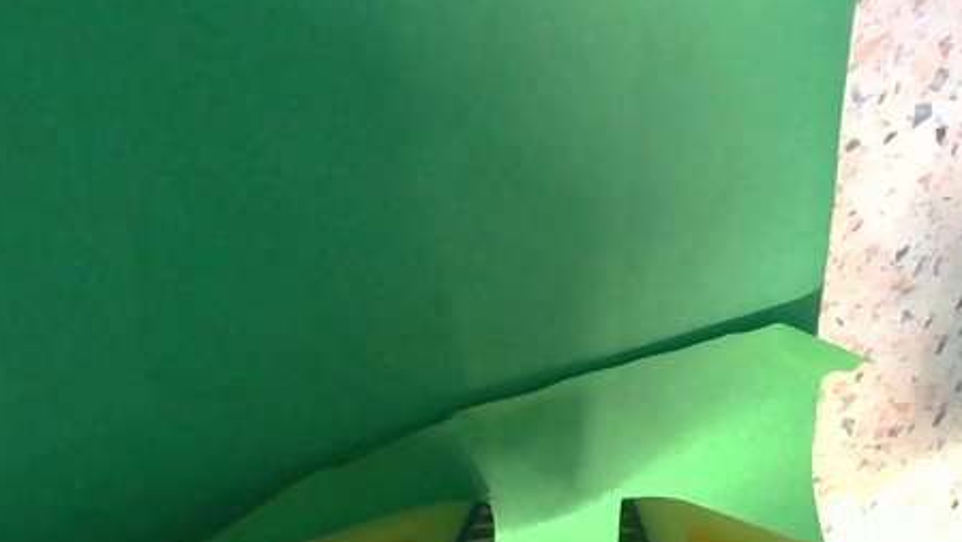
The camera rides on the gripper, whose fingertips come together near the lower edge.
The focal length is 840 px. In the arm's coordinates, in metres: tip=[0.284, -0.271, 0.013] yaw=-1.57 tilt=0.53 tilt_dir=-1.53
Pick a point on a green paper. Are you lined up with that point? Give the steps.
Green paper: pixel (335, 80)
Where the gripper would land: (537, 521)
Offset right in the image ≈ -0.017 m
Offset up in the image ≈ 0.054 m
Image right, in the arm's axes = (cos(yaw), sin(yaw)) = (cos(-1.57), sin(-1.57)) = (0.001, -1.000)
Image up, in the arm's axes = (-sin(yaw), cos(yaw)) = (1.000, 0.001)
Move = offset right * image right + offset up * image up = -0.017 * (0.001, -1.000) + 0.054 * (1.000, 0.001) = (0.054, 0.017) m
New position = tip + move = (0.284, -0.271) + (0.054, 0.017) = (0.338, -0.254) m
Length of the move = sqrt(0.054^2 + 0.017^2) = 0.057 m
Lined up (within 0.02 m)? 0.057 >= 0.02, so no
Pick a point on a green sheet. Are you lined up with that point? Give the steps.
Green sheet: pixel (705, 423)
Where the gripper would land: (537, 521)
Offset right in the image ≈ 0.023 m
Offset up in the image ≈ 0.006 m
Image right, in the arm's axes = (cos(yaw), sin(yaw)) = (cos(-1.57), sin(-1.57)) = (0.001, -1.000)
Image up, in the arm's axes = (-sin(yaw), cos(yaw)) = (1.000, 0.001)
Move = offset right * image right + offset up * image up = 0.023 * (0.001, -1.000) + 0.006 * (1.000, 0.001) = (0.006, -0.023) m
New position = tip + move = (0.284, -0.271) + (0.006, -0.023) = (0.290, -0.294) m
Length of the move = sqrt(0.006^2 + (-0.023)^2) = 0.024 m
Lined up (within 0.02 m)? 0.024 >= 0.02, so no
